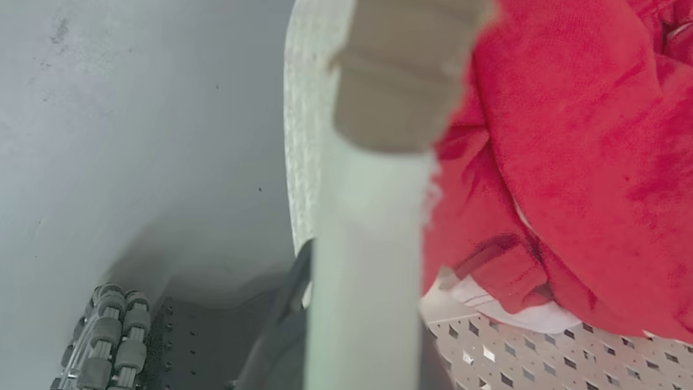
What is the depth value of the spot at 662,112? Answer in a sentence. The spot at 662,112 has a depth from the camera of 17.7 cm.
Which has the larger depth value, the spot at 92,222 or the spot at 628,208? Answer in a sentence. Of the two, the spot at 92,222 and the spot at 628,208, the farther is the spot at 92,222.
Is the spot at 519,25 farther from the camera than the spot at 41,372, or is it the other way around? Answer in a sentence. Checking the spot at 519,25 against the spot at 41,372, the farther from the camera turns out to be the spot at 41,372.
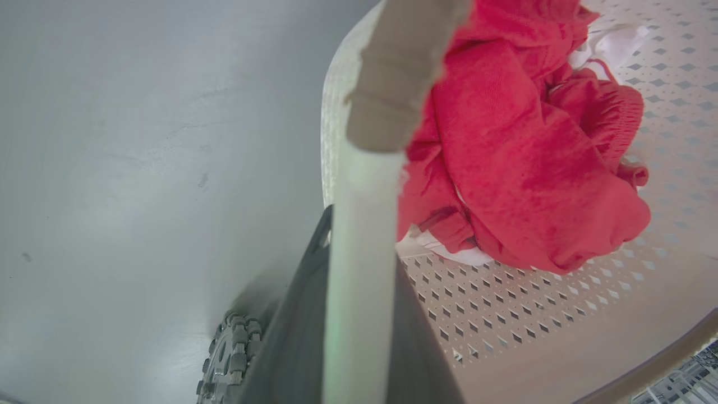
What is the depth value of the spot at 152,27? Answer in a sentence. The spot at 152,27 has a depth from the camera of 16.1 cm.
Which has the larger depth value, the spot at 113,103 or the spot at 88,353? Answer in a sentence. Of the two, the spot at 113,103 and the spot at 88,353, the farther is the spot at 88,353.
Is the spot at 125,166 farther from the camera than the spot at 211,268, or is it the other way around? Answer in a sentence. Checking the spot at 125,166 against the spot at 211,268, the farther from the camera turns out to be the spot at 211,268.
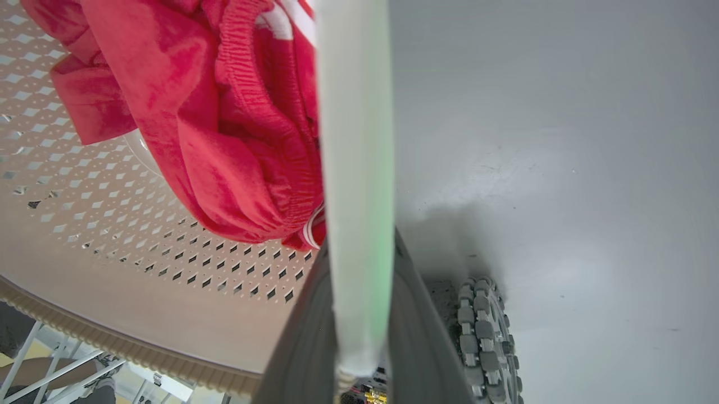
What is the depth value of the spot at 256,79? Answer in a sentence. The spot at 256,79 has a depth from the camera of 15.6 cm.
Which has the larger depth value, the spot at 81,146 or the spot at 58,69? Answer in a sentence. Of the two, the spot at 81,146 and the spot at 58,69, the farther is the spot at 81,146.
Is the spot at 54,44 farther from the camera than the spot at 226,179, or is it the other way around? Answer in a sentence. Checking the spot at 54,44 against the spot at 226,179, the farther from the camera turns out to be the spot at 54,44.
